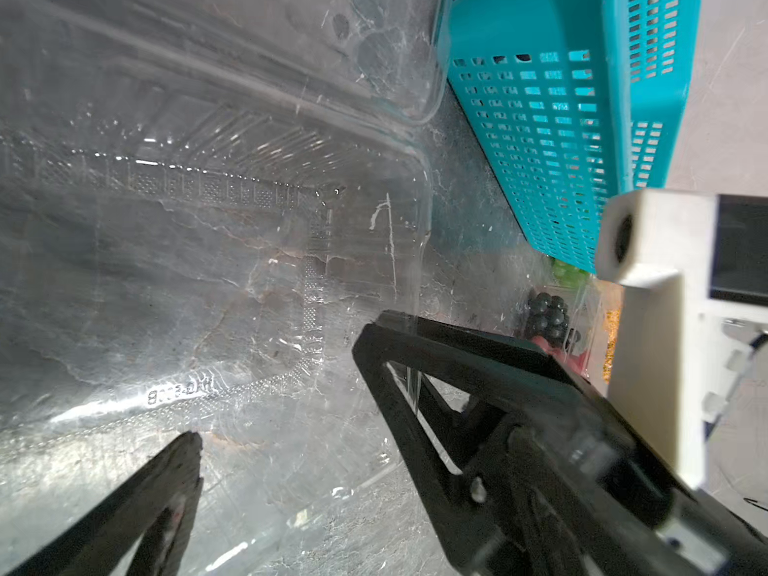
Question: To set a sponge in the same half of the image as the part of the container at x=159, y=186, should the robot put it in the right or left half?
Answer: Left

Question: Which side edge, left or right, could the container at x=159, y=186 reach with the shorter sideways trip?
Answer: Left

